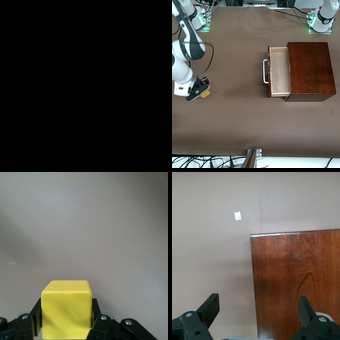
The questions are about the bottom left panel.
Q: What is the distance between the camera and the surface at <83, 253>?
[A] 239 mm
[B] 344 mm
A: B
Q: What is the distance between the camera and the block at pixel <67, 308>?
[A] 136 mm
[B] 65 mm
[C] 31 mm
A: A
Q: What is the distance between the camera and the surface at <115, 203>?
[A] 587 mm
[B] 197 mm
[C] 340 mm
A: C
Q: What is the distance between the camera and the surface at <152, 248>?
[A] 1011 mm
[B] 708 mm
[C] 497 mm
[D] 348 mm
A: D
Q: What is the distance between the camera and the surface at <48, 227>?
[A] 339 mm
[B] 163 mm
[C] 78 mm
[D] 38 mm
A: A
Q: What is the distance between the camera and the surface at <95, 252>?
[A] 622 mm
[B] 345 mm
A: B
